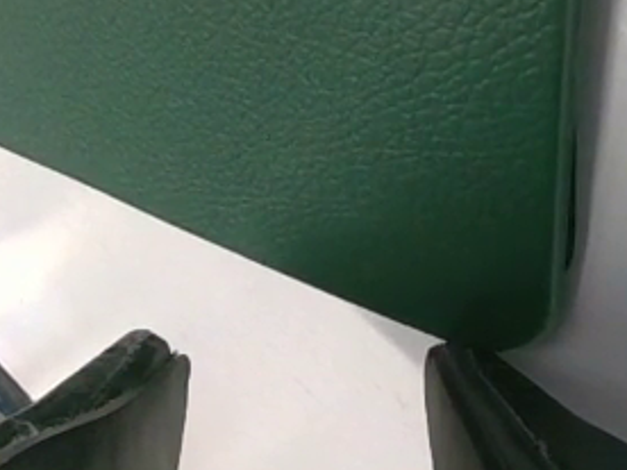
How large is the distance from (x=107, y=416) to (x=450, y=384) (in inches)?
1.97

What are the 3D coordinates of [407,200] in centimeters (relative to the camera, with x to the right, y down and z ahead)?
(1.3, -0.5, 13.2)

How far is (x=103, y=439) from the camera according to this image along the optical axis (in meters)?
0.099

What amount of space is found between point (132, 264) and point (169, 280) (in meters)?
0.017

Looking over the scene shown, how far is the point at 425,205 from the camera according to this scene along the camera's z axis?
0.426ft

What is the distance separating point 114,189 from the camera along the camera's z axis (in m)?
0.205

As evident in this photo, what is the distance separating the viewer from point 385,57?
0.120 m

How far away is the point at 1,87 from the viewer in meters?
0.217

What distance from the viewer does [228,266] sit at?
19.8 cm

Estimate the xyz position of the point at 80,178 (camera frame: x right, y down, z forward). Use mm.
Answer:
(-50, -12, 214)

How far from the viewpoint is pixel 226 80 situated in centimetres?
14.9

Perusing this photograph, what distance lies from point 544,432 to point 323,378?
0.097 m

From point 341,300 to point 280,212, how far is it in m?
0.018

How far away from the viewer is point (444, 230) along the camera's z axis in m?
0.130

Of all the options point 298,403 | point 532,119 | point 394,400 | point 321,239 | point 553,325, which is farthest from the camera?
point 298,403

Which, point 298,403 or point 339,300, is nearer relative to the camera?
point 339,300

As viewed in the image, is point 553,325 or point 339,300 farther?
point 339,300

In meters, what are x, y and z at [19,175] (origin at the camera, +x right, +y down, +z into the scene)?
(-0.081, -0.016, 0.271)

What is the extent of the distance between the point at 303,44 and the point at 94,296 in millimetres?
168

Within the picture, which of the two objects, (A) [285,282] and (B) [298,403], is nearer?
(A) [285,282]

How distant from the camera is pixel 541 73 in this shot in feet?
0.338

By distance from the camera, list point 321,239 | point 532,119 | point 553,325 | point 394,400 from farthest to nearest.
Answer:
point 394,400
point 321,239
point 553,325
point 532,119

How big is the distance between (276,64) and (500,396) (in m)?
0.056
